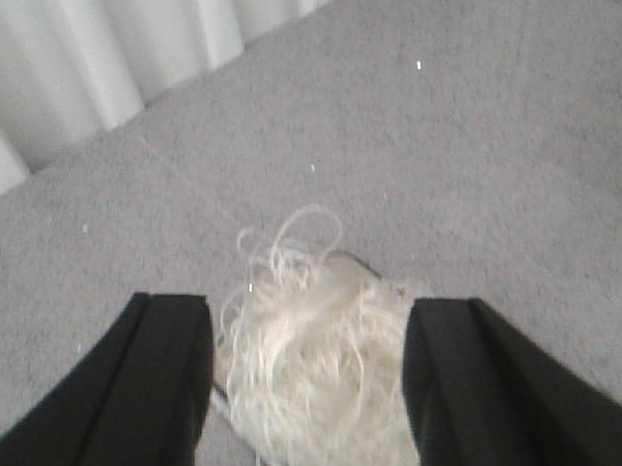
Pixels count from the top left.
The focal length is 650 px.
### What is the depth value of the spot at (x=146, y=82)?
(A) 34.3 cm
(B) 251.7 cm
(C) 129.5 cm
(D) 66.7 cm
(D)

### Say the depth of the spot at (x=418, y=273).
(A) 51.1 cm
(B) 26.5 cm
(A)

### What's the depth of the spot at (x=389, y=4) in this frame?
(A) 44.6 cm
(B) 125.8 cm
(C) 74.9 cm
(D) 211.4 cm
(C)

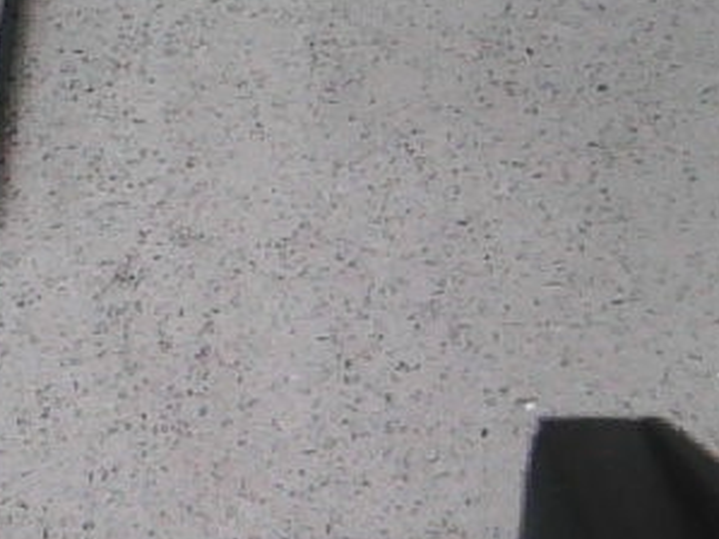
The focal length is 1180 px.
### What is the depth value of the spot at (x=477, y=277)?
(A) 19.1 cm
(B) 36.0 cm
(B)

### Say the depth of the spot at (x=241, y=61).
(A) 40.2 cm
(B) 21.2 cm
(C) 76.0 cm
(A)

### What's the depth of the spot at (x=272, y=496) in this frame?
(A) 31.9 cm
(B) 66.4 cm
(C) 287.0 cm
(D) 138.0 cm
(A)

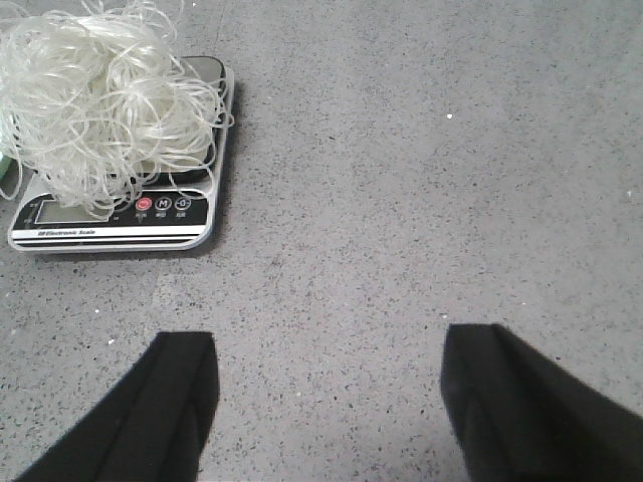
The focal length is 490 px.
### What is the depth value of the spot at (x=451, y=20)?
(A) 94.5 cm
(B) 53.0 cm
(B)

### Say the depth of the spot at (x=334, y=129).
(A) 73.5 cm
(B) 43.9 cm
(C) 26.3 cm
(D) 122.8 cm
(B)

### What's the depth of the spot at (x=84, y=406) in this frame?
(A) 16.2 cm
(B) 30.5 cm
(B)

